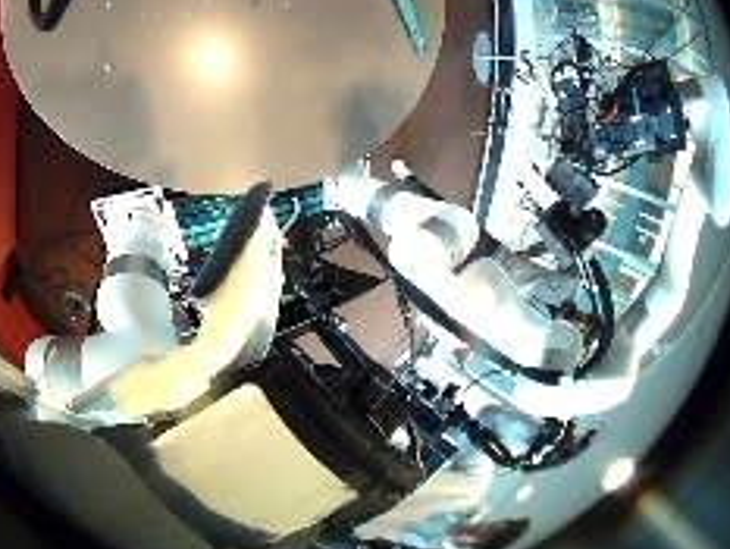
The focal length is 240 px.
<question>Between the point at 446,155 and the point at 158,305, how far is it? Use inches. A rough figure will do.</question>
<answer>Approximately 94 inches.</answer>
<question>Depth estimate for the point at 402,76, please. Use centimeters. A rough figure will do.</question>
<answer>Approximately 37 centimeters.</answer>
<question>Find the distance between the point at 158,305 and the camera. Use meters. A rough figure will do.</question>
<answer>Approximately 0.21 meters.</answer>
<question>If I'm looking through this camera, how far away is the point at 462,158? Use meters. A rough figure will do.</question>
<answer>Approximately 2.32 meters.</answer>
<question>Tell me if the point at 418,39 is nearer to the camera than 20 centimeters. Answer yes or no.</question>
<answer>No.</answer>
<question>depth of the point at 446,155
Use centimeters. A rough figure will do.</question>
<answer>Approximately 206 centimeters.</answer>
